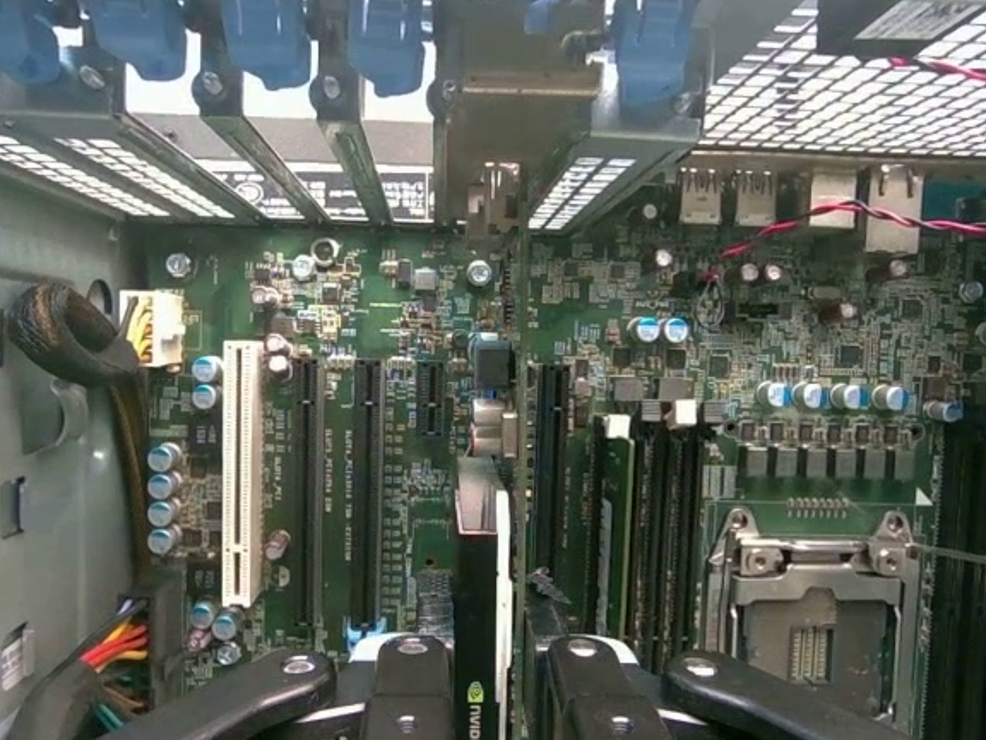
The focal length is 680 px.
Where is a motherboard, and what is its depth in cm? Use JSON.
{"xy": [712, 429], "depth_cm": 21.7}
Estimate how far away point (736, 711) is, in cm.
9.2
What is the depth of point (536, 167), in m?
0.14
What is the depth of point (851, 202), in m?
0.17
